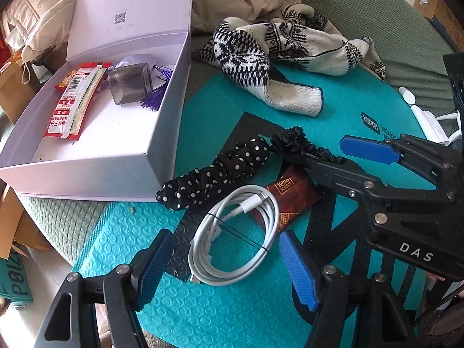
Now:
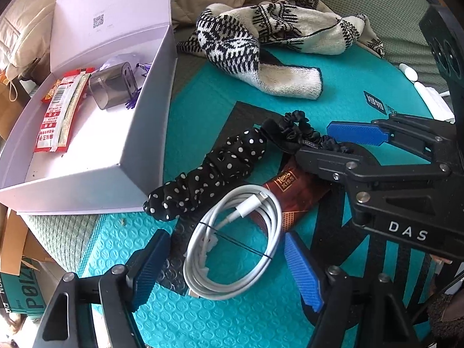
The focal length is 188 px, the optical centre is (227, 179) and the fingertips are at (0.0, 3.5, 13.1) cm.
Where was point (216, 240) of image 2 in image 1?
[220, 231]
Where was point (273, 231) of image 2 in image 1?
[271, 228]
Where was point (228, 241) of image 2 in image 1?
[230, 233]
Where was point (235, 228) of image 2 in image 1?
[237, 222]
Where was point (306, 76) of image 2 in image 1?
[309, 95]
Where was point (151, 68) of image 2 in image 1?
[174, 71]
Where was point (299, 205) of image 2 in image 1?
[294, 207]
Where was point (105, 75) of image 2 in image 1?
[123, 72]
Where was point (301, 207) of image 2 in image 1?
[296, 209]
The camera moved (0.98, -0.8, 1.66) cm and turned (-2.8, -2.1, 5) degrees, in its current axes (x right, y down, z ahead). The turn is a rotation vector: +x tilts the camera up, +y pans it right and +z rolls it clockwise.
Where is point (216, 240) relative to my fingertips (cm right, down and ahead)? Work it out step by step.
In image 1: (220, 231)
Lens distortion: small
Without the rotation = (220, 231) rotated by (2.8, 2.1, -5) degrees = (231, 221)
Disparity in y = 221 - 240 = -19 px
Pixels from centre = 221 - 179 = 42 px
Depth = (focal length * move down - pixels from centre * move ahead) / disparity = (188 * (-0.8) - 42 * 1.66) / (-19) = (-150.4 - 69.72) / (-19) = -220.12 / (-19) = 11.6 cm
Right of the camera = (x - centre x) * depth / focal length = (216 - 227) * 11.6 / 188 = -0.7 cm
Down from the camera = (y - centre y) * depth / focal length = (240 - 179) * 11.6 / 188 = 3.8 cm
From the fingertips = (right, down, depth) - fingertips = (-0.7, 3.8, 11.6) - (0.0, 3.5, 13.1) = (-0.7, 0.3, -1.5) cm
Is that point where the fingertips would close? yes
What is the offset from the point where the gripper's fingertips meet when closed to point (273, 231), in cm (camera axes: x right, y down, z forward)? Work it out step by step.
In image 1: (271, 228)
Lens distortion: small
Without the rotation = (271, 228) rotated by (2.8, 2.1, -5) degrees = (282, 214)
Disparity in y = 214 - 231 = -17 px
Pixels from centre = 214 - 179 = 35 px
Depth = (focal length * move down - pixels from centre * move ahead) / disparity = (188 * (-0.8) - 35 * 1.66) / (-17) = (-150.4 - 58.1) / (-17) = -208.5 / (-17) = 12.3 cm
Right of the camera ~ 3.2 cm
Down from the camera ~ 3.5 cm
From the fingertips = (right, down, depth) - fingertips = (3.2, 3.5, 12.3) - (0.0, 3.5, 13.1) = (3.2, 0.0, -0.8) cm
Is that point where the fingertips would close? maybe
